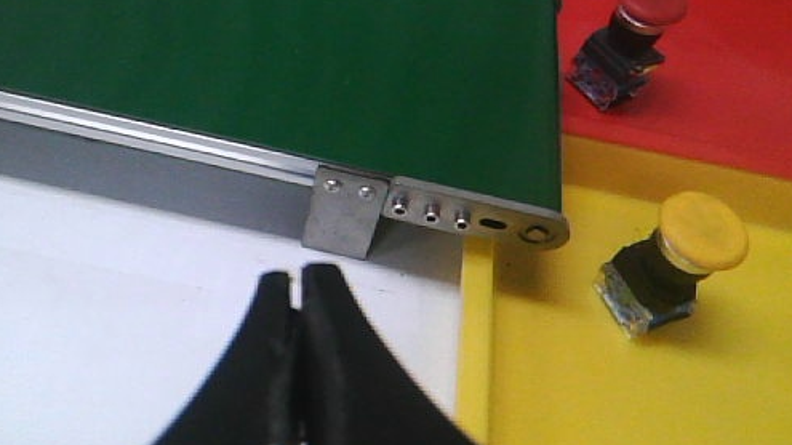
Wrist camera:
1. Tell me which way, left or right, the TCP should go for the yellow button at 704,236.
right
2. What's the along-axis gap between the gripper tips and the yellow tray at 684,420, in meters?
0.185 m
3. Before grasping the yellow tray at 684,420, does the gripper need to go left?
no
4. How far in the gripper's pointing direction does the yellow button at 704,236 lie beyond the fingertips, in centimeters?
19.6 cm
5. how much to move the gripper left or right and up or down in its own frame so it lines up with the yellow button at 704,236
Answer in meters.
right: 0.174 m / down: 0.095 m
